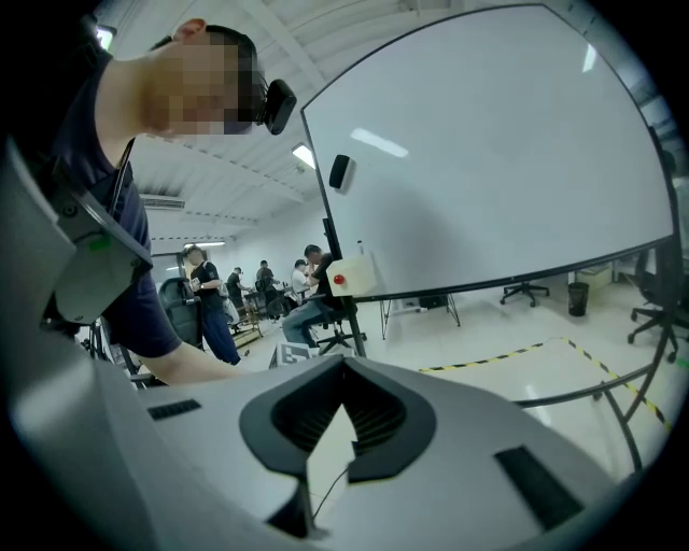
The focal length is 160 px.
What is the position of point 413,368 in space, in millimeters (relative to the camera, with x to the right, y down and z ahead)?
(588, 792, 1167)

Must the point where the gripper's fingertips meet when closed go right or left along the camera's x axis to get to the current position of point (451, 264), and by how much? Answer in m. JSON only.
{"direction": "right", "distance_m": 0.286}

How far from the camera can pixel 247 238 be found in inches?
170.48

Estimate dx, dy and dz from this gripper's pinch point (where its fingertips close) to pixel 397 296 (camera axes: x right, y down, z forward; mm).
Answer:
(176, 20, 375)

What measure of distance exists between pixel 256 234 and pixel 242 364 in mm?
3494

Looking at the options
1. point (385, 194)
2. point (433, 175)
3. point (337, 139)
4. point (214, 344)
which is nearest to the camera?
point (433, 175)

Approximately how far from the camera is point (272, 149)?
199.1cm

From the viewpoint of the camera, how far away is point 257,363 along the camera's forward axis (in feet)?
6.06

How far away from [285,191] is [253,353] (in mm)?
3173

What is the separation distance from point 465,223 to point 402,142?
28.4 centimetres

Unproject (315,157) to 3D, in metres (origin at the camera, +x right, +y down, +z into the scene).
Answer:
(-0.106, -0.459, 0.563)

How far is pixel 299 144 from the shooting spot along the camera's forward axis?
5.425 ft

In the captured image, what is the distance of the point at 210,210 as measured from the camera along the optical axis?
2.91 m

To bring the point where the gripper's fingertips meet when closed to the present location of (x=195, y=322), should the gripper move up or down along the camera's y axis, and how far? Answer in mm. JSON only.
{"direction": "down", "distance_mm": 303}

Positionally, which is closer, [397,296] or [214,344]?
[397,296]

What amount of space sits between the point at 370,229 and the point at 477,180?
12.64 inches

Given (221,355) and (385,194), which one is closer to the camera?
(385,194)

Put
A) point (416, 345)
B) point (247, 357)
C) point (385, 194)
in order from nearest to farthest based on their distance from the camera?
point (385, 194), point (416, 345), point (247, 357)

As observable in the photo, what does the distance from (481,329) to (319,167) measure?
191.1cm

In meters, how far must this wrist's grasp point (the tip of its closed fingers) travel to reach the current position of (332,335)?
2.22

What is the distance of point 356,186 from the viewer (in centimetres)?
48.9

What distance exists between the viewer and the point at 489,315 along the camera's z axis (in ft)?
4.72

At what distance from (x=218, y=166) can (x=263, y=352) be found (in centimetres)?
281.3

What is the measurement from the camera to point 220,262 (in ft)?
15.09

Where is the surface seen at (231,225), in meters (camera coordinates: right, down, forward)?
(-2.828, -1.214, 3.602)

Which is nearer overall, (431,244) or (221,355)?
(431,244)

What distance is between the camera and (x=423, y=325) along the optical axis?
181.9cm
